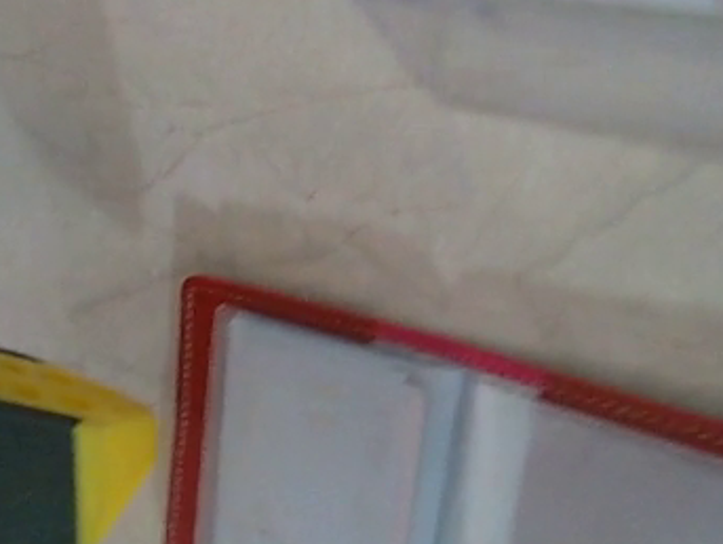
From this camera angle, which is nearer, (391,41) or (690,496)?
(690,496)

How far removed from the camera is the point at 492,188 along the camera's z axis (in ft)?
0.603

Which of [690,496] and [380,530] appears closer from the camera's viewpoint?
[690,496]

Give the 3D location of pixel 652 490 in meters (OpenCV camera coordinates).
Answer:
(0.058, 0.044, 0.174)

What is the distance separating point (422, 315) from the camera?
196 mm

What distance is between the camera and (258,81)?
8.32 inches

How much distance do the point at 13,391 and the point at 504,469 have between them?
0.366 ft

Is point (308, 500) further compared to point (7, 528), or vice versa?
point (308, 500)

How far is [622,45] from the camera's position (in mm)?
167

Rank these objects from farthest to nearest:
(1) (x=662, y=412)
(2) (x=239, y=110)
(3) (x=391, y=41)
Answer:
(2) (x=239, y=110)
(3) (x=391, y=41)
(1) (x=662, y=412)

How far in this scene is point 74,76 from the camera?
0.247m

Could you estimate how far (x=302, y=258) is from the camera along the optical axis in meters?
0.212

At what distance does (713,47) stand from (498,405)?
8.0 centimetres

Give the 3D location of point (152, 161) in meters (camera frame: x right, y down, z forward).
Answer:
(-0.060, -0.032, 0.234)

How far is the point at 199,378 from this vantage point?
22.9cm

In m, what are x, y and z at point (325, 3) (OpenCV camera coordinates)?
(-0.009, -0.063, 0.199)

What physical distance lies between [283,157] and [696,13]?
0.095 meters

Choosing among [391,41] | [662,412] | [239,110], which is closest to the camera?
[662,412]

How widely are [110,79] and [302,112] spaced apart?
69mm

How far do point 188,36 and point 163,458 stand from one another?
12.4 cm

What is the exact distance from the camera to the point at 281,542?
0.215m

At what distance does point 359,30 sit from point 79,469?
119 millimetres

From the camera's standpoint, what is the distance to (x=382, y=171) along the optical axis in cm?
19.7
